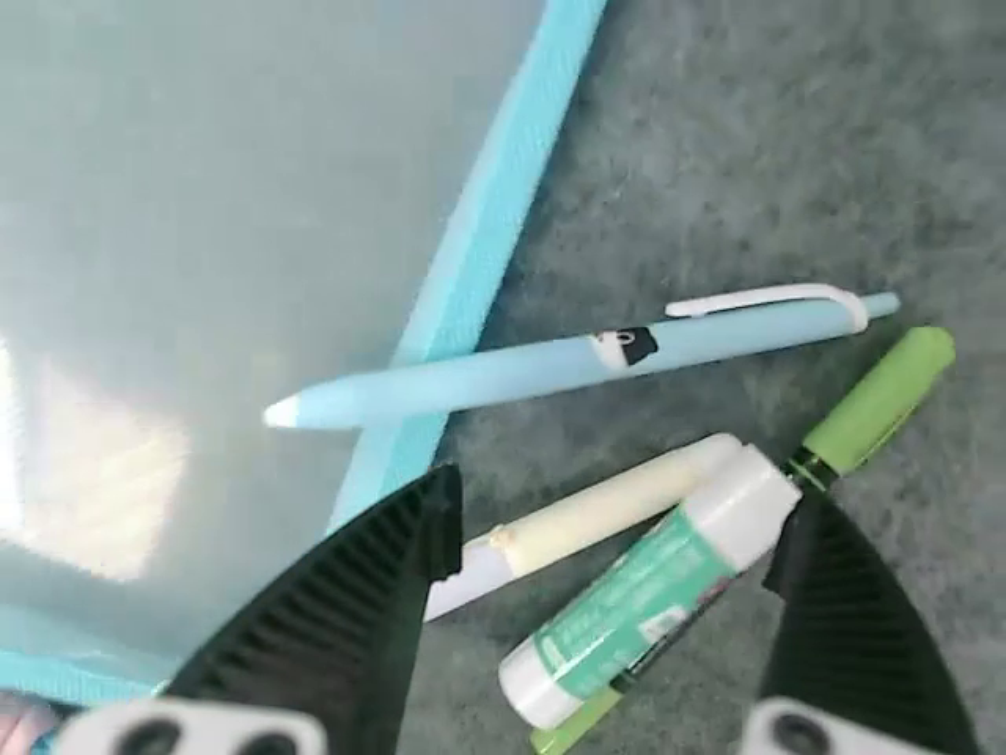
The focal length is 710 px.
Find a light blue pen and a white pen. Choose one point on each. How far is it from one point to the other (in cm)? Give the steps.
Light blue pen: pixel (582, 362), depth: about 15.6 cm
White pen: pixel (598, 510), depth: about 17.3 cm
Gap in the image plane: about 3.6 cm
Depth gap = 17.3 - 15.6 = 1.7 cm
Straight-line distance = sqrt(gap in the image plane^2 + depth gap^2) = sqrt(3.6^2 + 1.7^2) = 4.0 cm
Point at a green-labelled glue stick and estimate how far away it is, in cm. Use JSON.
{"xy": [668, 590], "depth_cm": 16.2}
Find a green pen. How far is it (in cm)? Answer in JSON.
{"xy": [873, 401], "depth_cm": 17.0}
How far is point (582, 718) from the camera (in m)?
0.18
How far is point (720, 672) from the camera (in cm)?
19.1
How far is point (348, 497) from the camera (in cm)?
17.6
